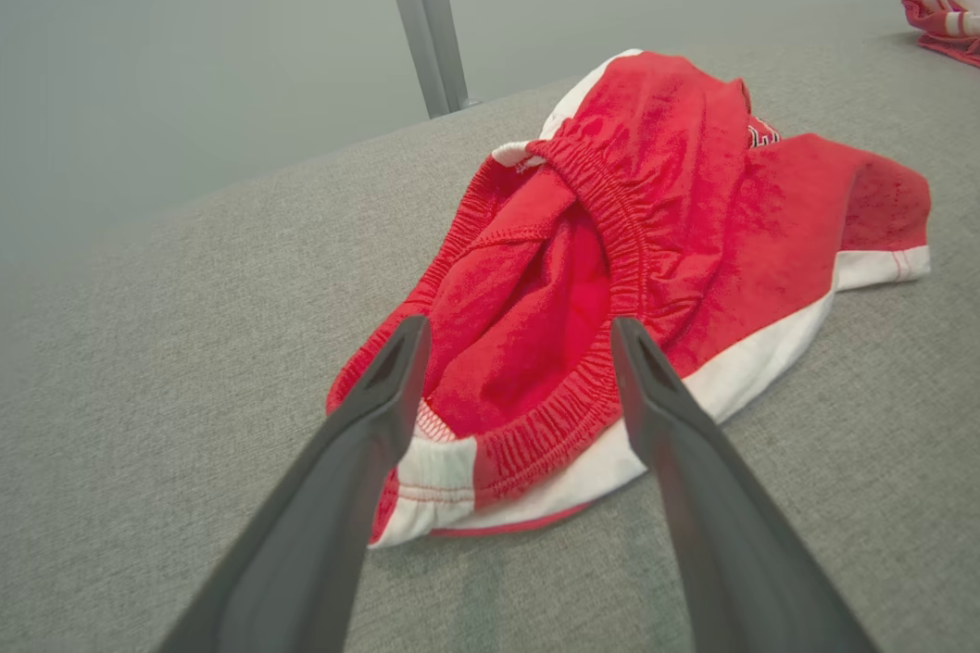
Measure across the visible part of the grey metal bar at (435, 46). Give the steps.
True size ≈ 6.8 cm
Endpoints: (411, 52), (456, 41)
Size in the image = sqrt((456 - 411)^2 + (52 - 41)^2) = 46 px
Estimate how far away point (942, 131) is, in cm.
26.6
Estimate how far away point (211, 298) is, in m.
0.248
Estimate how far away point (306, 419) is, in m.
0.188
